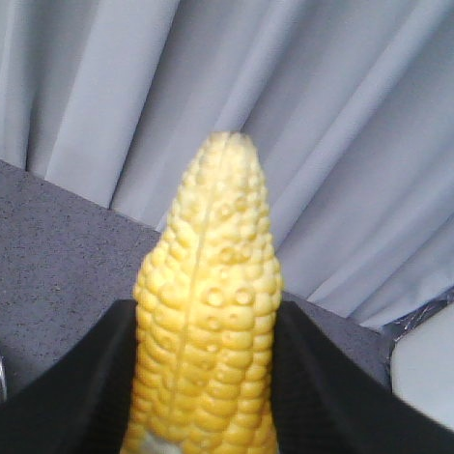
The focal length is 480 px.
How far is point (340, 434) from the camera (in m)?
0.067
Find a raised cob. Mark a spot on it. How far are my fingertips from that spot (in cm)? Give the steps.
Where the fingertips would meet: pixel (206, 334), depth ≈ 12.0 cm
Raised cob: pixel (209, 291), depth ≈ 10.6 cm
Forward = object depth - fingertip depth = 10.6 - 12.0 = -1.4 cm
Right of the fingertips ≈ 0.1 cm
Down from the fingertips ≈ -1.3 cm
Straight-line distance = √(forward² + right² + down²) = √((-1.4)² + 0.1² + (-1.3)²) = 1.9 cm
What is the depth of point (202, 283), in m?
0.107
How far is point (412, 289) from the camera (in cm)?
66.7
